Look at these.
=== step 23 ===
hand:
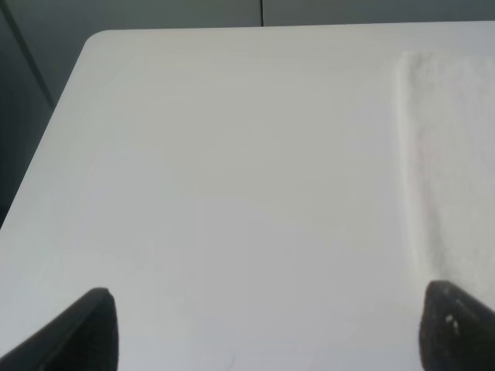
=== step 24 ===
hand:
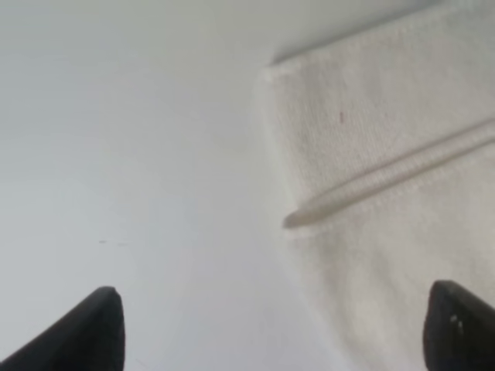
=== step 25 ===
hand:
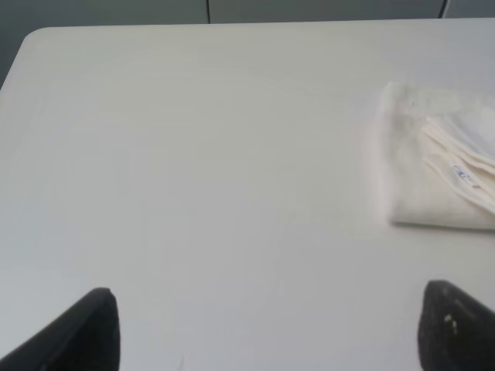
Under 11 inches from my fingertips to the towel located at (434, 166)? No
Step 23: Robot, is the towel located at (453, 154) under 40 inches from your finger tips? Yes
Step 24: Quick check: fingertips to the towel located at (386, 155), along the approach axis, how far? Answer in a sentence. Counting only the direction the gripper points, the towel located at (386, 155) is ahead of the jaw tips by 4.1 inches.
